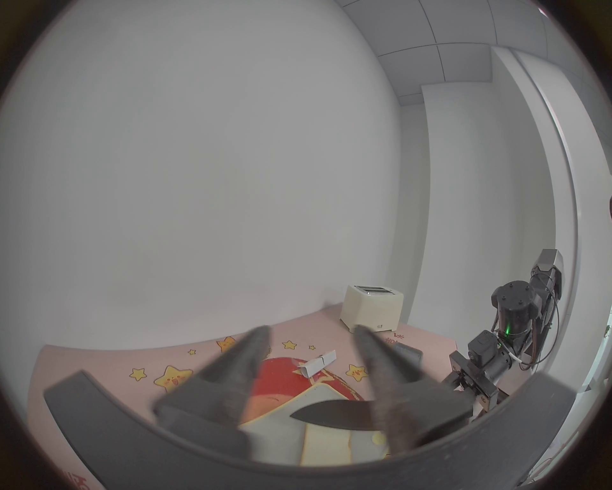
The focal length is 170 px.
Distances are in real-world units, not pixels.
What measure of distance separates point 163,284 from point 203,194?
0.21 m

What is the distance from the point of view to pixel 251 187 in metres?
0.39

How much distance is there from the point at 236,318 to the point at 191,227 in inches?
10.68

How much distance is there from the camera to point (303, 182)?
0.52 m

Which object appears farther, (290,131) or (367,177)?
(367,177)

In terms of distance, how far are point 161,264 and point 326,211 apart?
0.55 m

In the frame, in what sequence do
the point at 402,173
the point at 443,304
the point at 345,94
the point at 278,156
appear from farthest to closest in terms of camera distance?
1. the point at 402,173
2. the point at 443,304
3. the point at 345,94
4. the point at 278,156

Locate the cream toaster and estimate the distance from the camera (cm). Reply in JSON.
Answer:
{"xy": [372, 308], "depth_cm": 54.1}

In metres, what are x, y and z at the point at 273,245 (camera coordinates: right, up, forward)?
(-0.098, 0.000, 0.477)

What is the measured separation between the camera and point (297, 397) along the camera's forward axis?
0.25 metres

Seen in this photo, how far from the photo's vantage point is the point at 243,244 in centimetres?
40.7

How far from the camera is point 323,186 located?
60.0 centimetres

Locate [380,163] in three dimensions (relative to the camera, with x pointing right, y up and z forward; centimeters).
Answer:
(46.9, 52.8, 94.4)

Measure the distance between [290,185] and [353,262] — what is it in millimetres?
576

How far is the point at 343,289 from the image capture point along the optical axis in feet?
2.81

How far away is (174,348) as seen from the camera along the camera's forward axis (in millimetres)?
275

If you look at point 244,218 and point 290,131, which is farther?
point 290,131

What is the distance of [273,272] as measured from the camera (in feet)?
1.62
